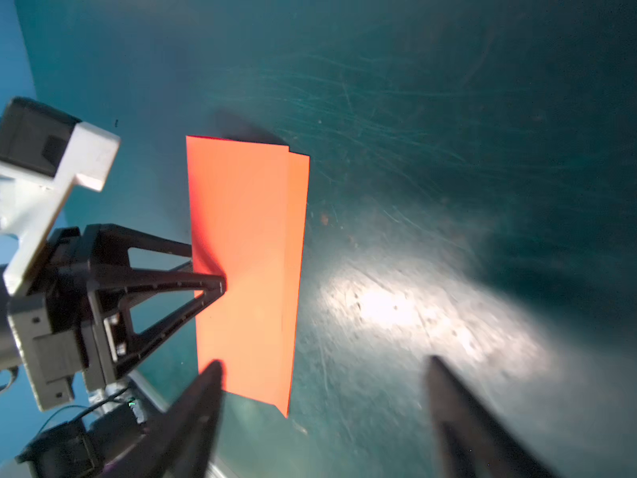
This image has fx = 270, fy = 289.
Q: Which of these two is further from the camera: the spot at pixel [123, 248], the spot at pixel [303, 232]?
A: the spot at pixel [123, 248]
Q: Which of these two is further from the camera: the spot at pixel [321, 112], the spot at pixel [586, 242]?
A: the spot at pixel [321, 112]
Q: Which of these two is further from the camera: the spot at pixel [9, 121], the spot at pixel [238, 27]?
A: the spot at pixel [238, 27]
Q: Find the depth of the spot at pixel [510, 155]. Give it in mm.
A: 98 mm
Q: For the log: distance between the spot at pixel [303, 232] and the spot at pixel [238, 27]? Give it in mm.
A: 127 mm
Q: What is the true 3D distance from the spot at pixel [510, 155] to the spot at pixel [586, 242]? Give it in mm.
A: 37 mm
